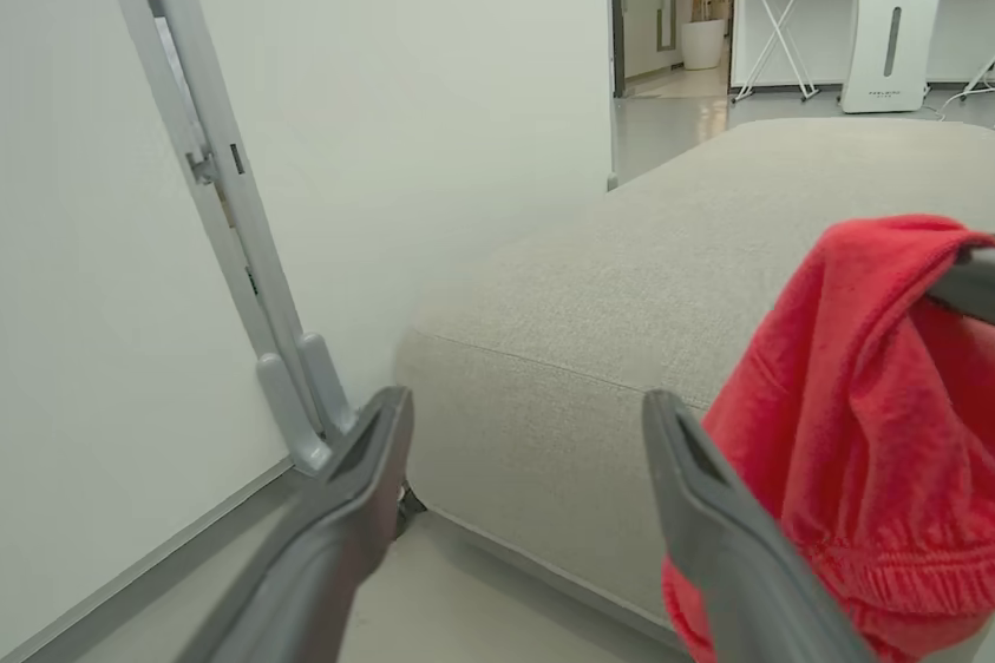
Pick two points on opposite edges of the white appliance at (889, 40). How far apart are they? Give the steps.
Real size ≈ 34.4 cm
Opposite edges: (853, 36), (929, 46)
Apparent size = √((929 − 853)² + (46 − 36)²) = 77 px
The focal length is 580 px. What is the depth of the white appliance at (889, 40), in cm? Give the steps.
Depth = focal length × real size / apparent size = 580 × 34.4 / 77 = 259.1 cm
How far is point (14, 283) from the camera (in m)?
0.541
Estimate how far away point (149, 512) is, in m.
0.694
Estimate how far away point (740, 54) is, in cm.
352.2
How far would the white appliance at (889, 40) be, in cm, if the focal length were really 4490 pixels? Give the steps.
Depth = focal length × real size / apparent size = 4490 × 34.4 / 77 = 2005.9 cm
